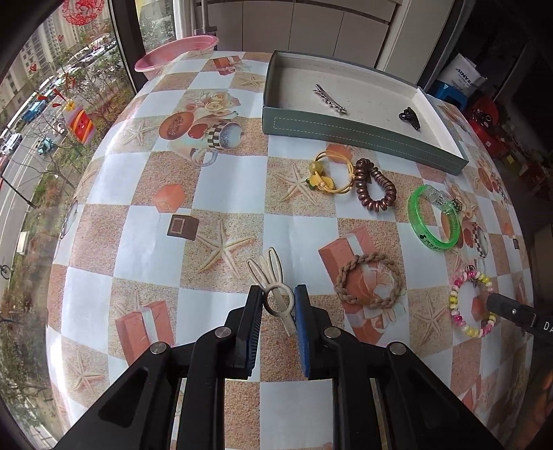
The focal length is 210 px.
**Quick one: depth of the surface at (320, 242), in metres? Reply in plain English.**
In camera coordinates, the surface at (320, 242) has a depth of 0.172 m.

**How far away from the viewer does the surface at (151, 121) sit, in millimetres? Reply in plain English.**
The surface at (151, 121) is at a depth of 203 mm.

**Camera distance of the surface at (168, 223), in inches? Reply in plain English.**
The surface at (168, 223) appears at a camera distance of 6.4 in.

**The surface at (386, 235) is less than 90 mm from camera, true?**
No.

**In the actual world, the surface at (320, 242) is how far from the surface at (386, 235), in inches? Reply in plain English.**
As the crow flies, the surface at (320, 242) to the surface at (386, 235) is 2.6 in.

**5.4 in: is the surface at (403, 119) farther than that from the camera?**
Yes.

